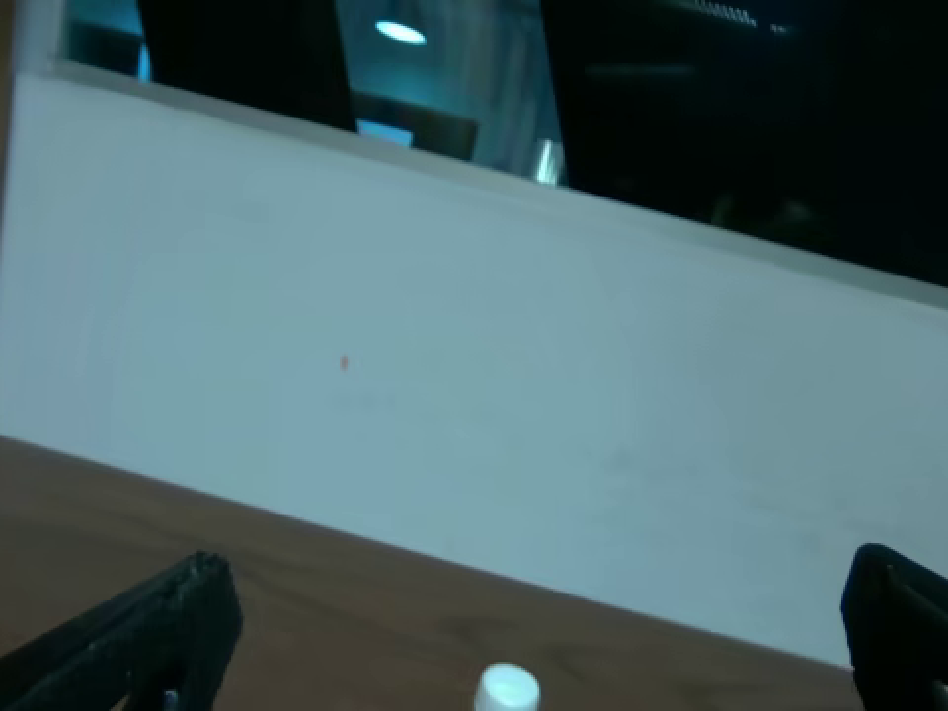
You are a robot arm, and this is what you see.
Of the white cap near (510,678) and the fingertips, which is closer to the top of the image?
The fingertips are nearer the top of the image than the white cap near (510,678).
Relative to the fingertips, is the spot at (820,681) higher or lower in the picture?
In the picture, the spot at (820,681) appears lower than the fingertips.
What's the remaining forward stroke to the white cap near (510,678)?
Only counting the approach direction, the white cap near (510,678) is forward of the fingertip plane by 142 mm.
